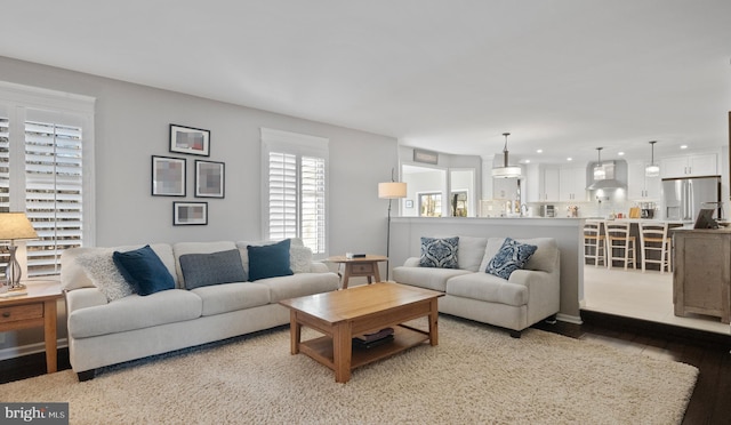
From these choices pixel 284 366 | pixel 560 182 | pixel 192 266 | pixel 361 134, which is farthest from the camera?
pixel 560 182

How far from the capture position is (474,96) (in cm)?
423

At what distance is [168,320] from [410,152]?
17.3 ft

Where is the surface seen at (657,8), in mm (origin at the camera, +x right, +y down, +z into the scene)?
(1839, -1284, 2404)

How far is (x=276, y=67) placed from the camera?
341 cm

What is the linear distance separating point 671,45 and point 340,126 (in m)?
3.83

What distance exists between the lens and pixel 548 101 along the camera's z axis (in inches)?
172

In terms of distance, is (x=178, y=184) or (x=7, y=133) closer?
(x=7, y=133)

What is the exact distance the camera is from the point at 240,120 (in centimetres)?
459

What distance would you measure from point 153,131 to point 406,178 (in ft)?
26.2

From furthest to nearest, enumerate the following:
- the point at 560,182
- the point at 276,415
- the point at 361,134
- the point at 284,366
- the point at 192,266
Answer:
1. the point at 560,182
2. the point at 361,134
3. the point at 192,266
4. the point at 284,366
5. the point at 276,415

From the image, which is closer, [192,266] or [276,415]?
[276,415]

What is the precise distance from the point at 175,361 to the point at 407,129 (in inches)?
171

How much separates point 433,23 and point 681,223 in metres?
6.85

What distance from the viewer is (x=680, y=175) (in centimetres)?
802

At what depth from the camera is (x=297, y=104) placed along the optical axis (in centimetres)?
453

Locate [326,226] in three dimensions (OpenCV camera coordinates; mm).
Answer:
(-558, 202, 5402)

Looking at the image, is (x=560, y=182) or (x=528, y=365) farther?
(x=560, y=182)

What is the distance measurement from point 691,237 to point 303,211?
4.34 meters

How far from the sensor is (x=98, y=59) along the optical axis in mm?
3238

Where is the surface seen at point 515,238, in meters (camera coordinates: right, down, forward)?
(1.84, 0.31, 4.66)

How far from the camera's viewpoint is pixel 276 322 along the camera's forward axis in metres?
3.68

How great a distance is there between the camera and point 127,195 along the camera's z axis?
12.4 ft
